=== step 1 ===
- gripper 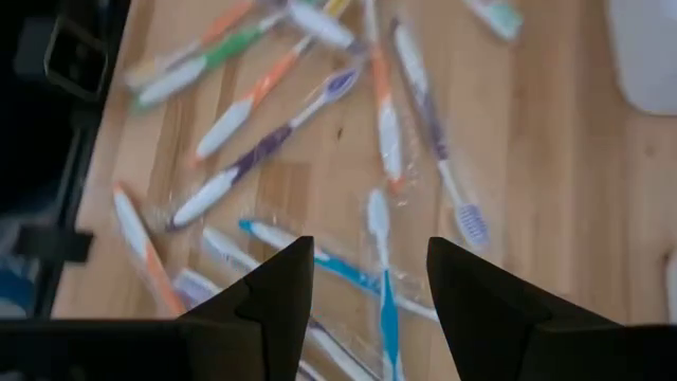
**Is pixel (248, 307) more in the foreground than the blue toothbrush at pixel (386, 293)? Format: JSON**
{"estimate": true}

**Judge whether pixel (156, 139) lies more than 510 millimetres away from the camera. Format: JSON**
{"estimate": false}

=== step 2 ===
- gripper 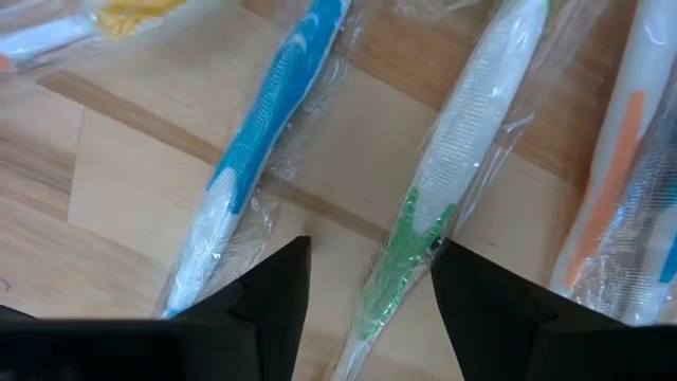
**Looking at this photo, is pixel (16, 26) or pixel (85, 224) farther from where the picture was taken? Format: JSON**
{"estimate": "pixel (85, 224)"}

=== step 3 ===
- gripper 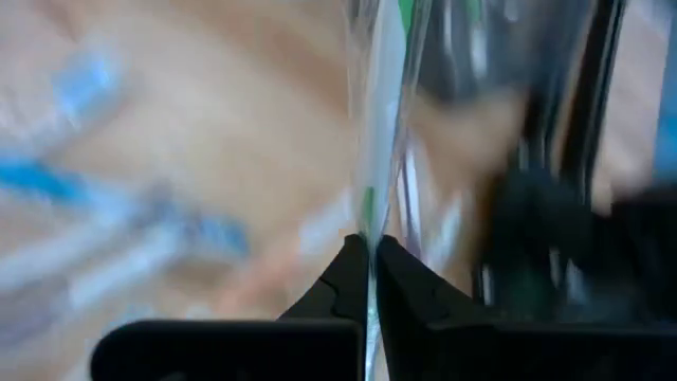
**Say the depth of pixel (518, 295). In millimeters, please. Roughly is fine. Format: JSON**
{"estimate_mm": 236}

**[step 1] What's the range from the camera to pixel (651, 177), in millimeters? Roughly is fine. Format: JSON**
{"estimate_mm": 231}

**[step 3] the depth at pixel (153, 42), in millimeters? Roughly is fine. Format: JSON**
{"estimate_mm": 188}

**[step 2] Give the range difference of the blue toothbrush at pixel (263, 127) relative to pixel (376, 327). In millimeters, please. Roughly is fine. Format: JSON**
{"estimate_mm": -33}

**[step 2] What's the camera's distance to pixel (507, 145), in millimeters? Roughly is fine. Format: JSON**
{"estimate_mm": 87}

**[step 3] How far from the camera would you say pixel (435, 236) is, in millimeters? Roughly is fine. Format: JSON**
{"estimate_mm": 243}

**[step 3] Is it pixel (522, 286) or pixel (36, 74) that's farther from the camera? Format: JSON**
{"estimate": "pixel (522, 286)"}

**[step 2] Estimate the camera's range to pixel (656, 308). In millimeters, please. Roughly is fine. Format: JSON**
{"estimate_mm": 96}

